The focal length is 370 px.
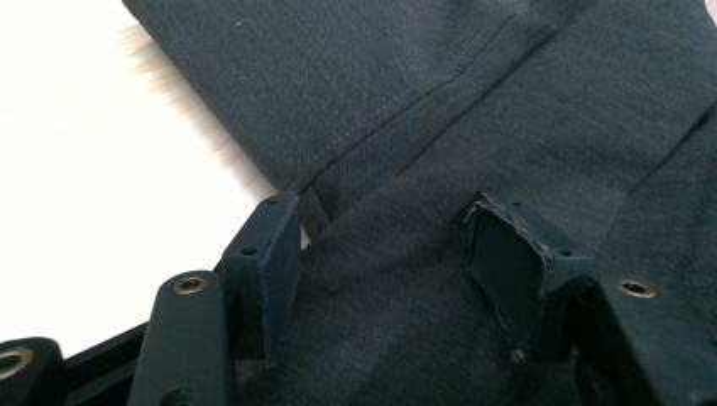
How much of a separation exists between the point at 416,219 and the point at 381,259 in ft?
0.06

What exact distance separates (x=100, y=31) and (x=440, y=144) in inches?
6.58

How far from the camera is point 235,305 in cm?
7.2

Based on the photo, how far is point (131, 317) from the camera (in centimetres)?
11.4

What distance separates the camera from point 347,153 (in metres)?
0.12

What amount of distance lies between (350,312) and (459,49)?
123 mm

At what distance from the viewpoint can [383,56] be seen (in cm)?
14.8

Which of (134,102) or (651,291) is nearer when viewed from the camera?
(651,291)

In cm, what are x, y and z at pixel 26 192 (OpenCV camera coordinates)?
(-11.7, -0.4, 12.9)

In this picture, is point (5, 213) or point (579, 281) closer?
point (579, 281)

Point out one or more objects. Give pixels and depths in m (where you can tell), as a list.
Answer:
- cloth (474, 127)
- bare table (92, 170): 0.137 m

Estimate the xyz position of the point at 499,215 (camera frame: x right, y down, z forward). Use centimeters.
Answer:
(3.5, 0.3, 9.0)

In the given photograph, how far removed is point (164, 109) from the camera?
156 millimetres

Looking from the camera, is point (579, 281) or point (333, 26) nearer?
point (579, 281)

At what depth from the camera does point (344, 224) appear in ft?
0.38

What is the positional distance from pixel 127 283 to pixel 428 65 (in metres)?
0.14

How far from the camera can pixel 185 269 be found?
0.406ft

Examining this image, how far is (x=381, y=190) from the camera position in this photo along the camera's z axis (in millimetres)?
125
